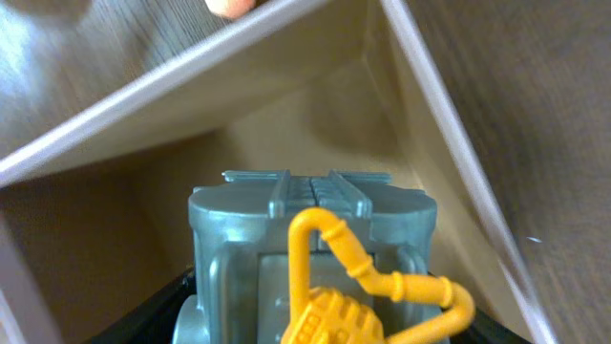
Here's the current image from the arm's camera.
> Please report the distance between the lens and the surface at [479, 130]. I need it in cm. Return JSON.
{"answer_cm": 18.7}
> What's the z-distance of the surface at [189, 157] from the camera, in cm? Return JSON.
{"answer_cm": 21.7}
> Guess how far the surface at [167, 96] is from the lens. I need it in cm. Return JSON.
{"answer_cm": 12.0}
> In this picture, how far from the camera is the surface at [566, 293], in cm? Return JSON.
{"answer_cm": 18.6}
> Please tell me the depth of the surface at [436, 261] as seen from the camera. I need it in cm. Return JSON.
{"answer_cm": 19.5}
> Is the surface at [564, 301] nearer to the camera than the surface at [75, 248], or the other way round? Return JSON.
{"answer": "surface at [75, 248]"}
